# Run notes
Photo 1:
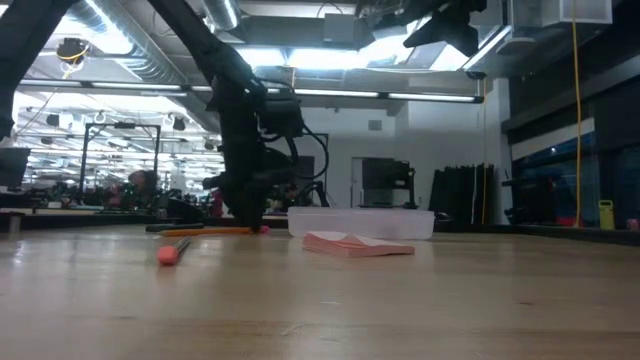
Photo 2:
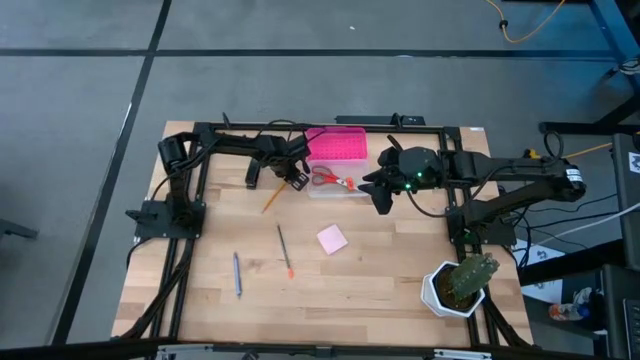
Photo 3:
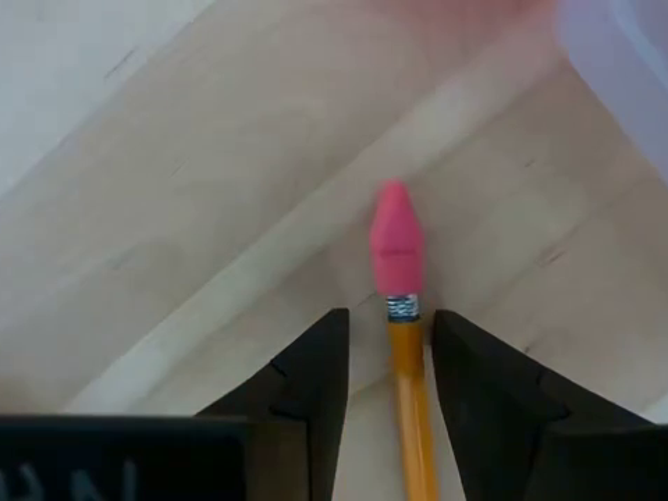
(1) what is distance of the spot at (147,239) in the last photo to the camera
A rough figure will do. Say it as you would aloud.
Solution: Four inches.
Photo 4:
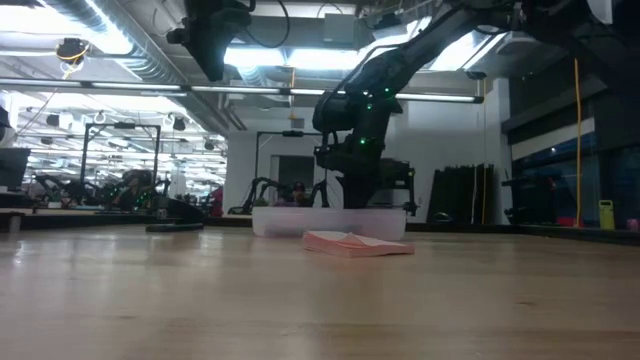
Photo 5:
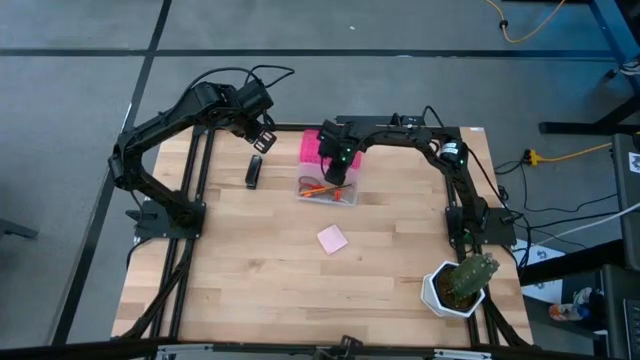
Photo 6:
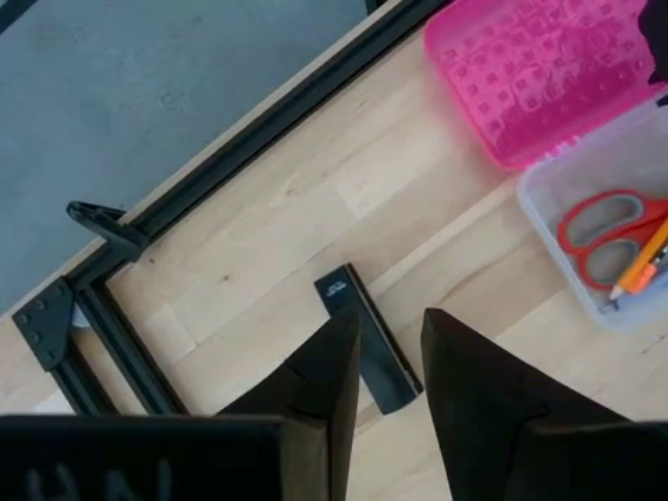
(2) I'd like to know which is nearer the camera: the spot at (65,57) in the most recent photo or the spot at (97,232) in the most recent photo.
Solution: The spot at (97,232) in the most recent photo.
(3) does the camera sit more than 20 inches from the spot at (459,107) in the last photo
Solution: No.
